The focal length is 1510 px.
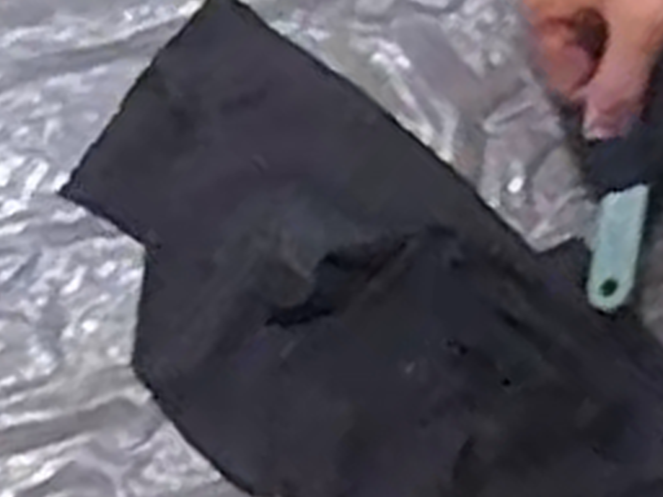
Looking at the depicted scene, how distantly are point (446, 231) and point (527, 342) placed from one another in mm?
68

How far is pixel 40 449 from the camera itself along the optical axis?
644mm

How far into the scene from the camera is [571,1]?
675mm

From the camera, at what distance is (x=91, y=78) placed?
0.737 m

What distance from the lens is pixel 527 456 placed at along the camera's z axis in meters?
0.621

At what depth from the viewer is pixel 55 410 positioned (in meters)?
0.655

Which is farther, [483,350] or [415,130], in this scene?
[415,130]

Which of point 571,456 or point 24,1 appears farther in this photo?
point 24,1

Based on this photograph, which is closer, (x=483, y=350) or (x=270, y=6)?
(x=483, y=350)

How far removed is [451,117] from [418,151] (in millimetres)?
25

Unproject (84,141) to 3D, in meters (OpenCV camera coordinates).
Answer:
(-0.119, -0.051, 0.722)

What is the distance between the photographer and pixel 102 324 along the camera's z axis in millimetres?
672

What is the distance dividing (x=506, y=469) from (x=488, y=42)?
22.7cm

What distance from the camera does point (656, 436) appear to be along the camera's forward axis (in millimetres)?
632

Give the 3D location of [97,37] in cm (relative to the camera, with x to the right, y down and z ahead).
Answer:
(-11.6, -10.4, 74.7)

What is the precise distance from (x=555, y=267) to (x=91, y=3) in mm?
275

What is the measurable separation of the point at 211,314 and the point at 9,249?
0.333 feet

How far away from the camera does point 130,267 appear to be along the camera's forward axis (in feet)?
2.253

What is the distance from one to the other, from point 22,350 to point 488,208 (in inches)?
8.65

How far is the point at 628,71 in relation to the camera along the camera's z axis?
0.660m

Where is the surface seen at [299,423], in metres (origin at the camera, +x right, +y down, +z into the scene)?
(-0.014, 0.075, 0.645)
